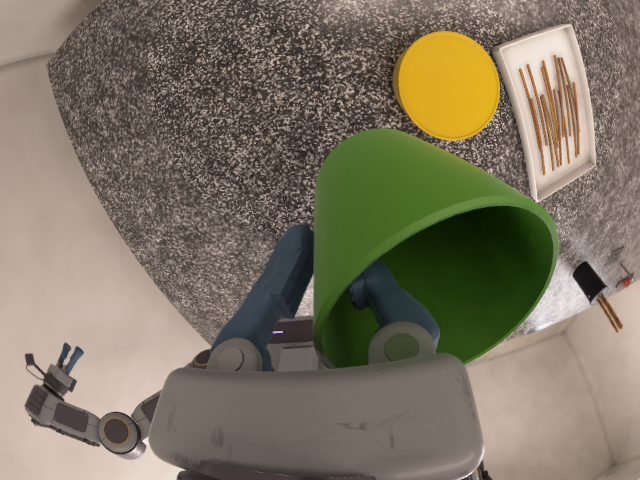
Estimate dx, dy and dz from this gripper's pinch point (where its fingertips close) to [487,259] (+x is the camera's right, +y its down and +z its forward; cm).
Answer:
(7.6, 1.0, -2.3)

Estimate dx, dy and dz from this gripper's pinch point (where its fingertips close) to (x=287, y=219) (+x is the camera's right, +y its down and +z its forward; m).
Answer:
(-0.082, -0.050, 0.508)

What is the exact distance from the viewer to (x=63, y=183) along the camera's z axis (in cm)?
61.5

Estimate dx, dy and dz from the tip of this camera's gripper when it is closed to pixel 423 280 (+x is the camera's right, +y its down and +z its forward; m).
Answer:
(0.055, 0.023, 0.007)

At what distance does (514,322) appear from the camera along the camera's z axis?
0.259ft

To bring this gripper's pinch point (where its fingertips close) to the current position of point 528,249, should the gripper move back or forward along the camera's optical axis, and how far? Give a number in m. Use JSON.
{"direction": "back", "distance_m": 0.052}

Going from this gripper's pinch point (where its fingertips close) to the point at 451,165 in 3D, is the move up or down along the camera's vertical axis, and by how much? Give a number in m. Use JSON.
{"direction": "up", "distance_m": 0.020}

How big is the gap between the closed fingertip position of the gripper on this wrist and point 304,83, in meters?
0.44

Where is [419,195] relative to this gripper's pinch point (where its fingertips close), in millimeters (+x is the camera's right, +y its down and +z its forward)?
(21, -9, -71)

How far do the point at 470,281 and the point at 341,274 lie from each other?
0.09 m

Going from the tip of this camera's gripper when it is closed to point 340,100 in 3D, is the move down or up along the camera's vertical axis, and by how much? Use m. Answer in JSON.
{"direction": "up", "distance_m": 0.277}

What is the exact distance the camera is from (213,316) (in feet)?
2.99

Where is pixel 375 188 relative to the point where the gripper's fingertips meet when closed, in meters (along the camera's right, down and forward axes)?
(0.014, -0.013, -0.057)

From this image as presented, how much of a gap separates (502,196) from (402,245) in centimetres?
11.3

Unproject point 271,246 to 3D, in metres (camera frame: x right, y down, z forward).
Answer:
(-0.132, 0.018, 0.685)

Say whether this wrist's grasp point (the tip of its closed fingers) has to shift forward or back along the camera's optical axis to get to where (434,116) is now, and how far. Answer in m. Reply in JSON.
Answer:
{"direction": "forward", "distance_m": 0.258}

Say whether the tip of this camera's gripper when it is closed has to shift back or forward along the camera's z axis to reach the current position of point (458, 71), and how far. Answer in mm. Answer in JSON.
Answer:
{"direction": "forward", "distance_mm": 202}

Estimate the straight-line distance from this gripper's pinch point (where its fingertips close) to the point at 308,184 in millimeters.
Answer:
467

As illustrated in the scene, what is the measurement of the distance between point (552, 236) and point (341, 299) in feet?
0.28

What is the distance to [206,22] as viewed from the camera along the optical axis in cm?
34.6
